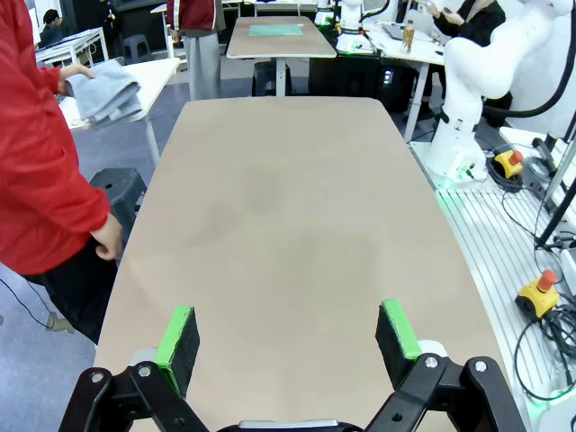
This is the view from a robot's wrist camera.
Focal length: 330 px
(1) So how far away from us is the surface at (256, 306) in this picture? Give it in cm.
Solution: 46.2 cm
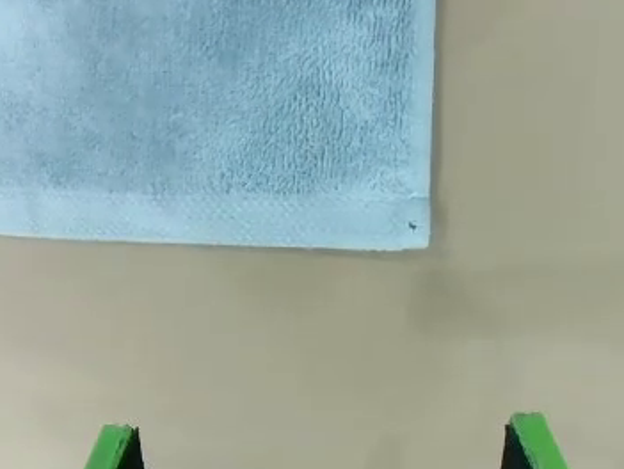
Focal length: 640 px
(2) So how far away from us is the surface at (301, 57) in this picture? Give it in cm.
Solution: 19.5 cm
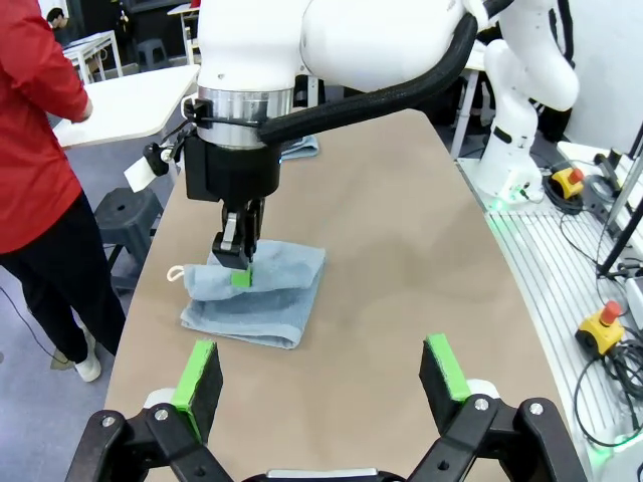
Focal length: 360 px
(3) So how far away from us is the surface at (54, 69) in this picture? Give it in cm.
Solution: 51.0 cm
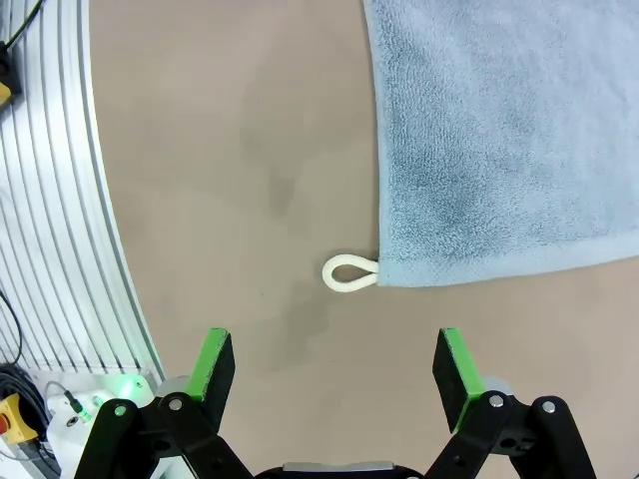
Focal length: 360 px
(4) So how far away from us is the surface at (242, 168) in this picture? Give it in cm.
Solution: 18.4 cm
